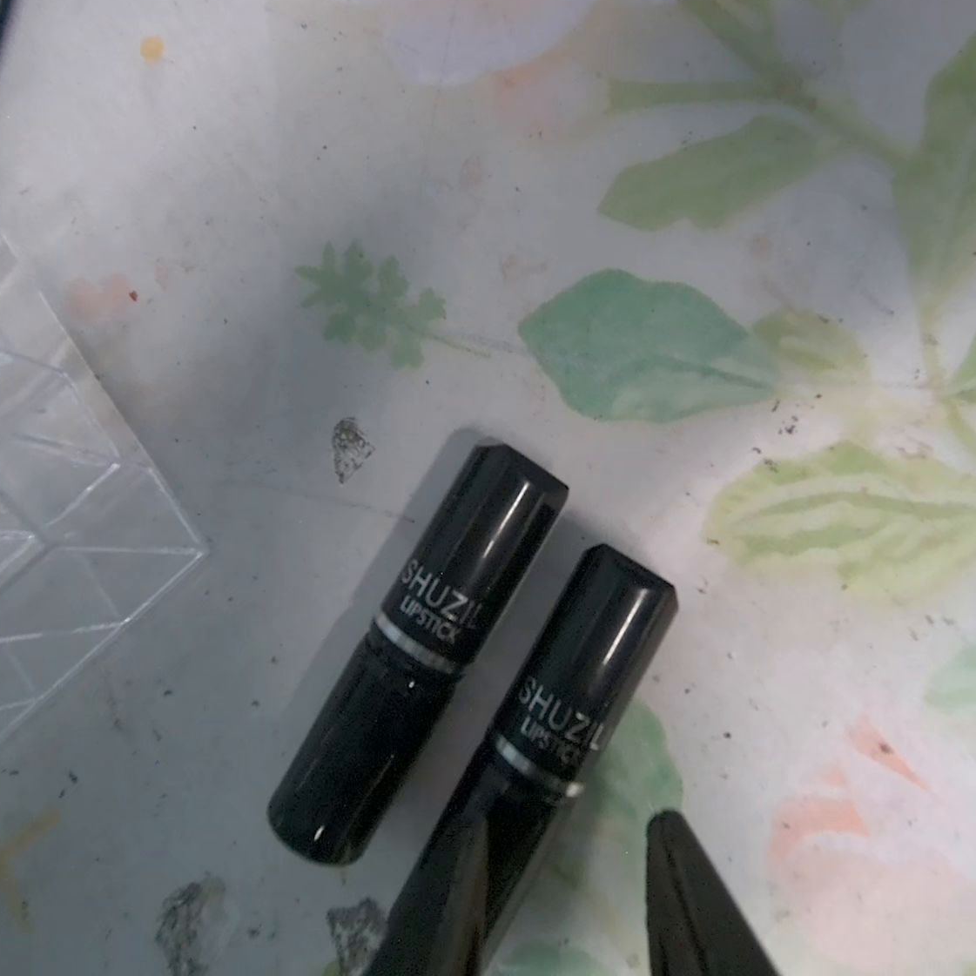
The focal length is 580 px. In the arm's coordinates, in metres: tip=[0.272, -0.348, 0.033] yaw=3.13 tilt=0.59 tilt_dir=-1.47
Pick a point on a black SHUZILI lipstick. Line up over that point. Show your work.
Black SHUZILI lipstick: pixel (461, 575)
Where the gripper would land: (570, 805)
Offset right in the image ≈ -0.019 m
Offset up in the image ≈ 0.038 m
Image right, in the arm's axes = (cos(yaw), sin(yaw)) = (cos(3.13), sin(3.13)) = (-1.000, 0.012)
Image up, in the arm's axes = (-sin(yaw), cos(yaw)) = (-0.012, -1.000)
Move = offset right * image right + offset up * image up = -0.019 * (-1.000, 0.012) + 0.038 * (-0.012, -1.000) = (0.019, -0.038) m
New position = tip + move = (0.272, -0.348) + (0.019, -0.038) = (0.291, -0.386) m
Length of the move = sqrt(0.019^2 + (-0.038)^2) = 0.042 m
Lined up to begin with (within 0.02 m)? 0.042 >= 0.02, so no
